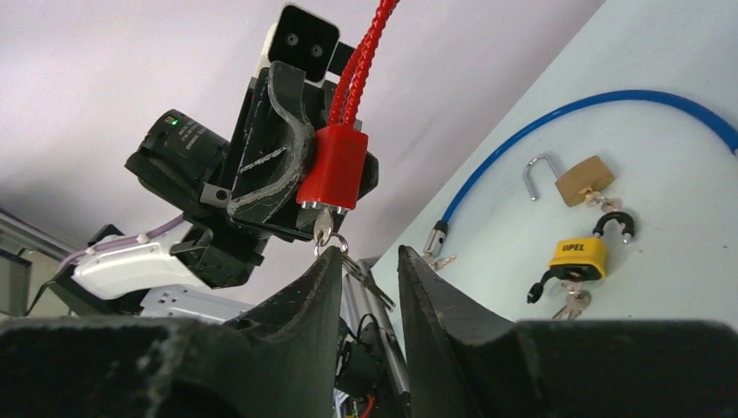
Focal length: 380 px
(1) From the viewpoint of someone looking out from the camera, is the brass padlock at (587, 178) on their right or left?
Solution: right
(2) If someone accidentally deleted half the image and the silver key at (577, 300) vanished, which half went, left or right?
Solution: right
